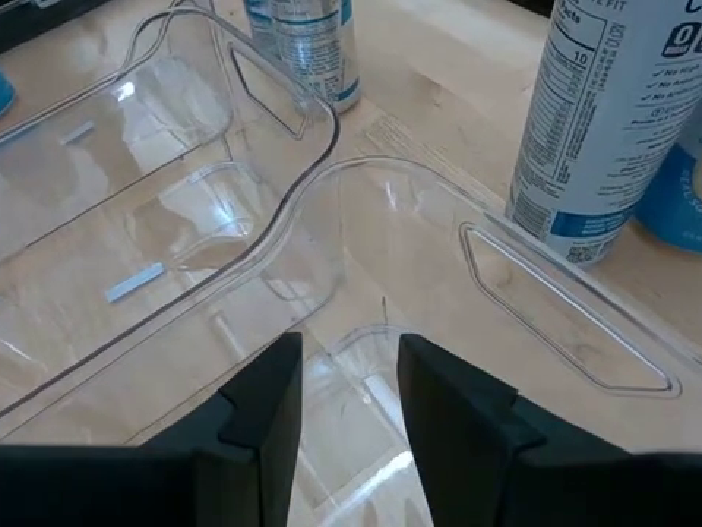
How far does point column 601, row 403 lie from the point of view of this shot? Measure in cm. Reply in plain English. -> Point column 601, row 403 sits 22.5 cm from the camera.
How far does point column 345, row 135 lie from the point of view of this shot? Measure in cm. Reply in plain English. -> Point column 345, row 135 sits 34.2 cm from the camera.
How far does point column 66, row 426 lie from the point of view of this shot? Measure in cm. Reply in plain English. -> Point column 66, row 426 sits 23.9 cm from the camera.
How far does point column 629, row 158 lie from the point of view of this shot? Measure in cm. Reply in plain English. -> Point column 629, row 158 sits 19.5 cm from the camera.
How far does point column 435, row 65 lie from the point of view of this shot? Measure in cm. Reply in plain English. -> Point column 435, row 65 sits 37.5 cm from the camera.
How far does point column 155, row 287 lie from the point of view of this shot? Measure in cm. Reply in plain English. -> Point column 155, row 287 sits 28.4 cm from the camera.
